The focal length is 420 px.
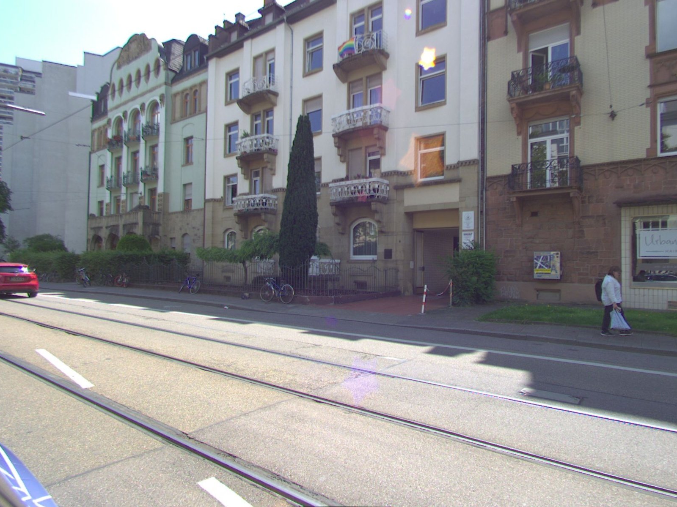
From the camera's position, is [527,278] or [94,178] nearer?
[527,278]

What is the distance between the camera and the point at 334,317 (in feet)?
43.3

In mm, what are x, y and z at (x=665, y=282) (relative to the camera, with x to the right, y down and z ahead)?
(10807, 921, 13836)

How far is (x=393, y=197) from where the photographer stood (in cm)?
2006

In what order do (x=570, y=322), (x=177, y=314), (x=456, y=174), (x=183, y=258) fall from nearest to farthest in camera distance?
(x=570, y=322) → (x=177, y=314) → (x=456, y=174) → (x=183, y=258)

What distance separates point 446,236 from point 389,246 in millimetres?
5101

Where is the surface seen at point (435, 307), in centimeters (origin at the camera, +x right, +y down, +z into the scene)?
(351, 190, 1527)

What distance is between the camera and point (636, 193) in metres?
14.4

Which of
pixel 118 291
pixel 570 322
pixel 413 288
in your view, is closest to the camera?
pixel 570 322

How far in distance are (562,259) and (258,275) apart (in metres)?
14.1

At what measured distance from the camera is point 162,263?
27.2 metres

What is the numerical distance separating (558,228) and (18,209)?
7115 cm

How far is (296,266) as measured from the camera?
55.2 feet

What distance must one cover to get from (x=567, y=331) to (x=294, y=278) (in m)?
10.1

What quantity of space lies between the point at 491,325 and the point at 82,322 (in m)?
10.7

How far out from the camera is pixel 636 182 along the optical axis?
1444cm

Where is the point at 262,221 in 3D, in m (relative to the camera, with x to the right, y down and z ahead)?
(-4.39, -1.84, 24.60)

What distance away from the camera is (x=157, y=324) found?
1096 cm

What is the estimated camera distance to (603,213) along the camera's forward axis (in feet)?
49.2

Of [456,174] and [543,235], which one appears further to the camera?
[456,174]

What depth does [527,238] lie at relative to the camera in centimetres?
1654

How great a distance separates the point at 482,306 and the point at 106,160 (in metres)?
37.0

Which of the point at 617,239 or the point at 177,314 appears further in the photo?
the point at 617,239
